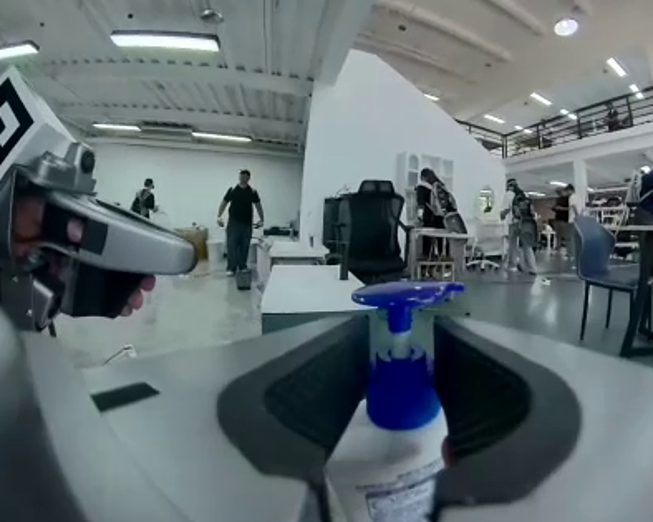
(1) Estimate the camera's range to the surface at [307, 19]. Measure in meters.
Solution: roughly 1.674 meters
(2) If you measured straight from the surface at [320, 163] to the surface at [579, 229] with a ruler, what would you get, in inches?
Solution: roughly 107.2 inches
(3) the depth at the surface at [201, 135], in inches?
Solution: roughly 186.6 inches
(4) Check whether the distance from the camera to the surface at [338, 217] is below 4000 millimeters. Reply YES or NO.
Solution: YES
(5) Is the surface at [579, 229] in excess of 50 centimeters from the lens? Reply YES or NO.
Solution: YES
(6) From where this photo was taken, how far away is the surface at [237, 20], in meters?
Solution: roughly 1.760 meters
